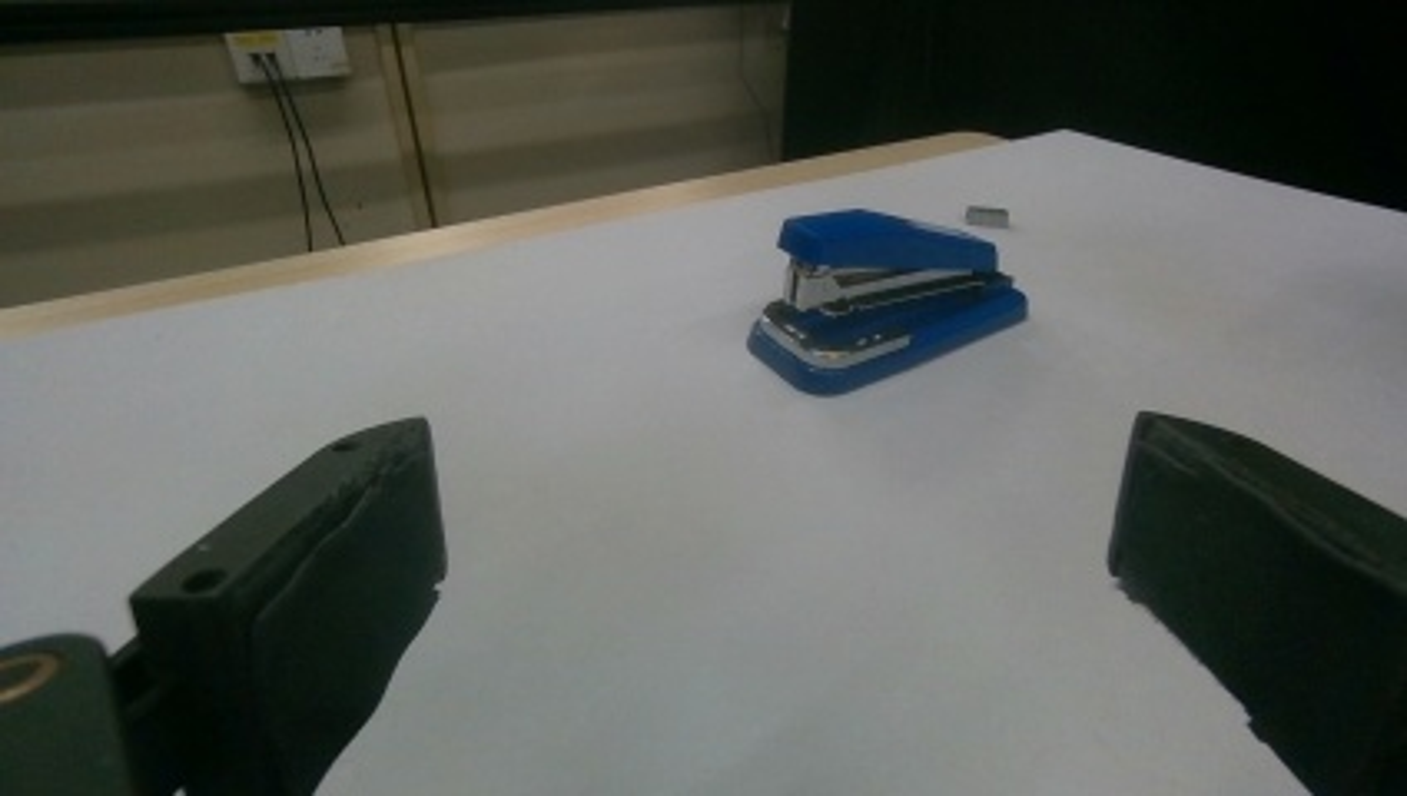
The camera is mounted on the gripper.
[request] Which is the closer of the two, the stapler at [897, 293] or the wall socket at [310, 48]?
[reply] stapler
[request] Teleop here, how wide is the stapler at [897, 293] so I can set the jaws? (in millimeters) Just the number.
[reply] 69
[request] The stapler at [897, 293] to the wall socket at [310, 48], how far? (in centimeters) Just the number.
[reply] 129
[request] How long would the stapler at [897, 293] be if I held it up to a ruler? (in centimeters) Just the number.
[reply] 11
